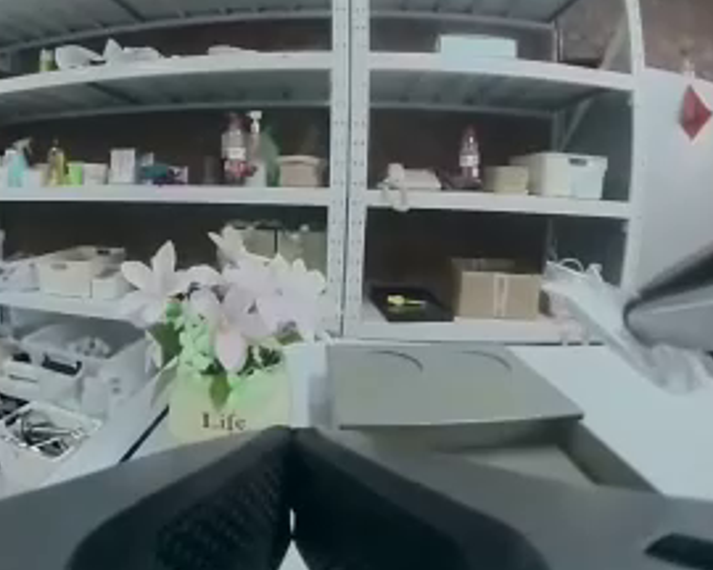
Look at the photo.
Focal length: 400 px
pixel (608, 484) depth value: 31.5 cm
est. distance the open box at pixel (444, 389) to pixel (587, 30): 223.9 cm
